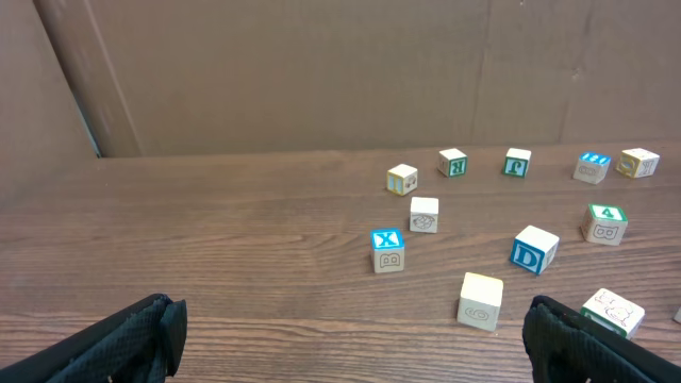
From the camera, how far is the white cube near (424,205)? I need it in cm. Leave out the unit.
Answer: 38.7
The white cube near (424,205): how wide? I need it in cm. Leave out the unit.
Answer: 3.0
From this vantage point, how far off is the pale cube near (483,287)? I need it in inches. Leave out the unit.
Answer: 10.9
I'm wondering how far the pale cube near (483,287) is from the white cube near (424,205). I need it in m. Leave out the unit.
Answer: 0.127
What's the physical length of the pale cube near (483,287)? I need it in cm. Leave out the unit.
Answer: 4.2
